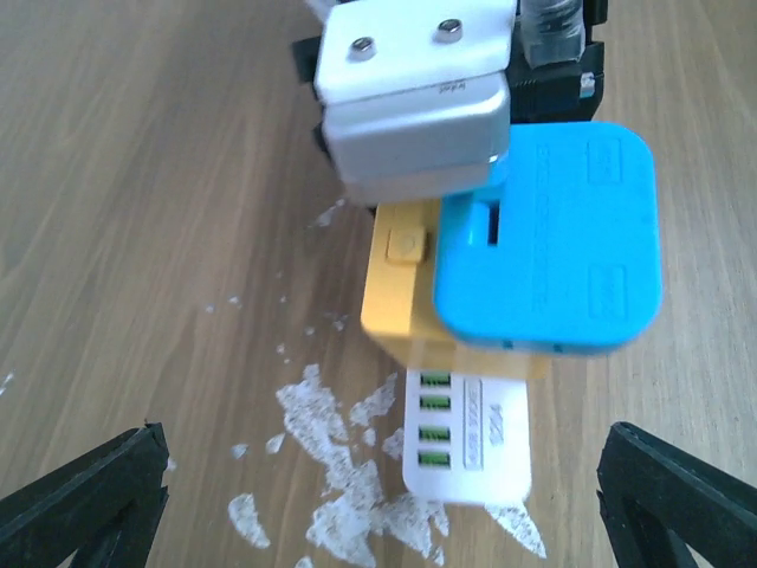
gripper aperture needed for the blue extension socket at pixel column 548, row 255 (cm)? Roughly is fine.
About 5 centimeters across.
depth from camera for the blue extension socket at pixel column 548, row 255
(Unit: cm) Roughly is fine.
Its depth is about 11 centimeters.
